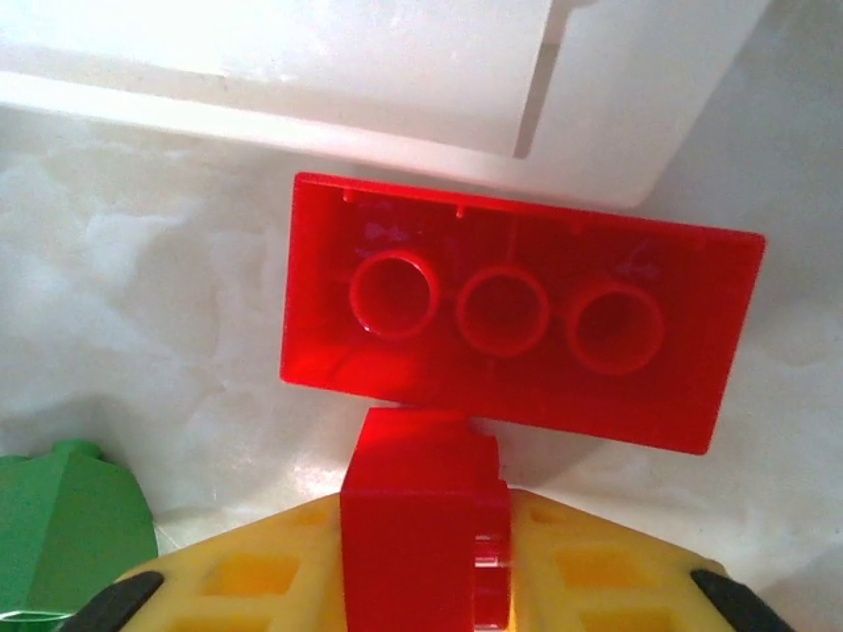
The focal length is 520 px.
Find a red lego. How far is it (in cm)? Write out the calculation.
Position in the image: (563, 319)
Edges: (289, 281), (735, 345)
Span in the image = sqrt((735 - 289)^2 + (345 - 281)^2) = 451 px
Actual span ≈ 6.3 cm
Depth = focal length * actual span / span in the image = 520 * 6.3 / 451 = 7.3 cm
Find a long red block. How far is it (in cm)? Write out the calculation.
Position in the image: (423, 497)
Edges: (341, 520), (509, 520)
Span in the image = 509 - 341 = 168 px
Actual span ≈ 2.5 cm
Depth = focal length * actual span / span in the image = 520 * 2.5 / 168 = 7.7 cm
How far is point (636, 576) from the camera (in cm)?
6.6
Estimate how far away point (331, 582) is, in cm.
6.6
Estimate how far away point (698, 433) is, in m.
0.07
